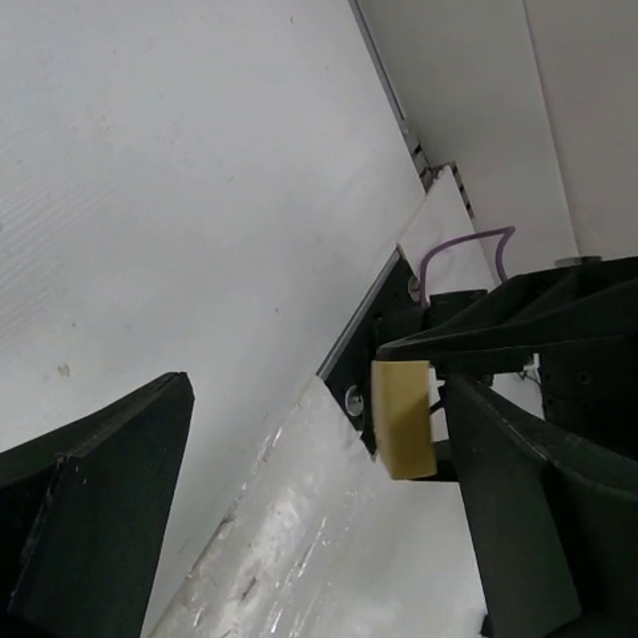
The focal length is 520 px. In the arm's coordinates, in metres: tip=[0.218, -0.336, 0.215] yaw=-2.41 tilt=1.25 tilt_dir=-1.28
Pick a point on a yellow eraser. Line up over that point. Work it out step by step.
Yellow eraser: at (400, 382)
Going straight down, the gripper lands at: (25, 393)
Gap right in the image: about 0.009 m
Gap up in the image: about -0.001 m
Image right, in the arm's axes = (cos(yaw), sin(yaw)) = (cos(-2.41), sin(-2.41)) = (-0.744, -0.668)
Image up, in the arm's axes = (-sin(yaw), cos(yaw)) = (0.668, -0.744)
Move = gap right * image right + gap up * image up = 0.009 * (-0.744, -0.668) + (-0.001) * (0.668, -0.744) = (-0.007, -0.005) m
Goal = tip + move = (0.218, -0.336) + (-0.007, -0.005) = (0.211, -0.341) m
Length of the move = sqrt((-0.007)^2 + (-0.005)^2) = 0.009 m
Already lined up (within 0.02 m)? 0.009 < 0.02, so yes
